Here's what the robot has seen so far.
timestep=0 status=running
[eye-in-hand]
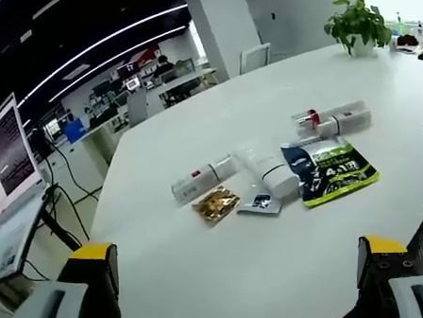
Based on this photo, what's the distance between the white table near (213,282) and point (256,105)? approximately 52.8 cm
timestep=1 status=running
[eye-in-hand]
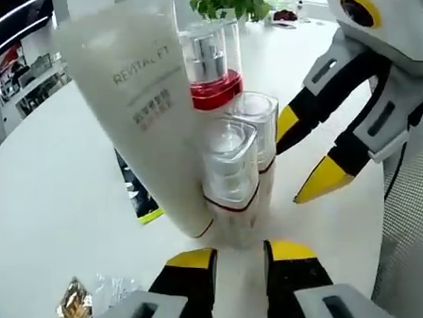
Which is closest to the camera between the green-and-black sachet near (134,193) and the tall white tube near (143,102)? the tall white tube
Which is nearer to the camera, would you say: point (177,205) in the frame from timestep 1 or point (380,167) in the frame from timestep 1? point (177,205) in the frame from timestep 1
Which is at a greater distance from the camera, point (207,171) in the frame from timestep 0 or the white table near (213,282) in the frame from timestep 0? point (207,171) in the frame from timestep 0
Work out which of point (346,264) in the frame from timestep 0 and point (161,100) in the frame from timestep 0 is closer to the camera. point (346,264) in the frame from timestep 0
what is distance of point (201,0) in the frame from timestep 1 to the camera approximately 73.5 cm
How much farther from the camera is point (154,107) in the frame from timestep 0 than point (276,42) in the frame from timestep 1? 159.2 cm
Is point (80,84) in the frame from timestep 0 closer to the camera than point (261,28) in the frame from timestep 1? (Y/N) N
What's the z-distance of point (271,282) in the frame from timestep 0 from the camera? approximately 17.2 cm
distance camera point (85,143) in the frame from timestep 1 approximately 33.2 cm
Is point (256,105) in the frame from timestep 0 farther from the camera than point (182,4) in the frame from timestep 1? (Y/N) N
